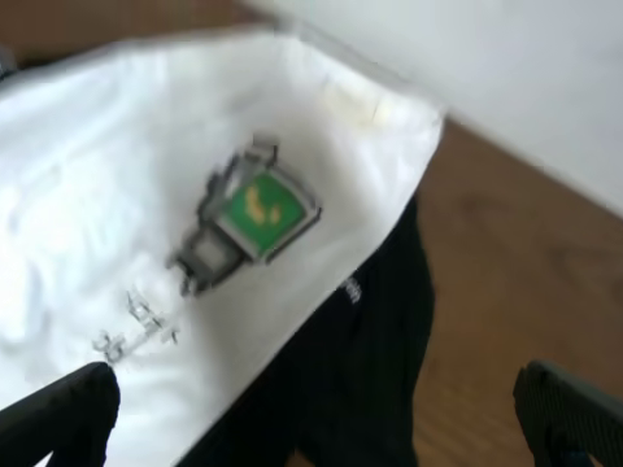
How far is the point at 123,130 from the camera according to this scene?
1.099 feet

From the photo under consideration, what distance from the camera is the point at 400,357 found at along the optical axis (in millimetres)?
340

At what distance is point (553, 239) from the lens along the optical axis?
0.460m

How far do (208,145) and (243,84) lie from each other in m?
0.072

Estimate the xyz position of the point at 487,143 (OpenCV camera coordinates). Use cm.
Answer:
(20.3, -10.4, 48.0)

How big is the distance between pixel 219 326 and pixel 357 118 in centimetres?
23.5

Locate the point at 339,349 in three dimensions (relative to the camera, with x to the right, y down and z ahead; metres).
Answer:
(0.022, 0.090, 0.326)

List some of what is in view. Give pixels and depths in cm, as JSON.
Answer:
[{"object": "black garment", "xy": [387, 363], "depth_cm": 33.0}, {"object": "white shirt", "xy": [160, 169], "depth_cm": 33.6}]

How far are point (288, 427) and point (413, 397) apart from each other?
0.113 meters

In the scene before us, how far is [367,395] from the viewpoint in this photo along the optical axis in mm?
319

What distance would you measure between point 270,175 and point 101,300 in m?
0.160

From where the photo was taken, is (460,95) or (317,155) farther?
(460,95)

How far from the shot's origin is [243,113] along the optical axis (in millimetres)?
376

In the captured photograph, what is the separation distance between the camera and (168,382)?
282mm

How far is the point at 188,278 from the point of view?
0.314 meters

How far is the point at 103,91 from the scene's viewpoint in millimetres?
335

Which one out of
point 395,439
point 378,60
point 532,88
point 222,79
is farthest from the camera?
point 378,60

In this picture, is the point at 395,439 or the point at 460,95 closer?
the point at 395,439
